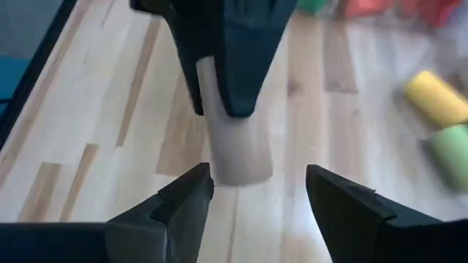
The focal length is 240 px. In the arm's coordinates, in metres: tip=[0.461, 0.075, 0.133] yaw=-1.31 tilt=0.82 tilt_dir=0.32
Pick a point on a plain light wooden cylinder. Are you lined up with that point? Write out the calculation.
Plain light wooden cylinder: at (239, 143)
Spot straight below the gripper: (261, 172)
Gap right in the picture ≈ -0.010 m
Gap up in the picture ≈ 0.010 m
Picture right, in the arm's axes = (cos(yaw), sin(yaw)) = (cos(-1.31), sin(-1.31)) = (0.258, -0.966)
Picture up, in the arm's axes = (-sin(yaw), cos(yaw)) = (0.966, 0.258)
Move = gap right × picture right + gap up × picture up = -0.010 × (0.258, -0.966) + 0.010 × (0.966, 0.258) = (0.007, 0.012) m
Goal = tip + move = (0.461, 0.075) + (0.007, 0.012) = (0.468, 0.087) m
Length of the move = √(0.007² + 0.012²) = 0.014 m
Lined up (within 0.02 m)? 0.014 < 0.02, so yes
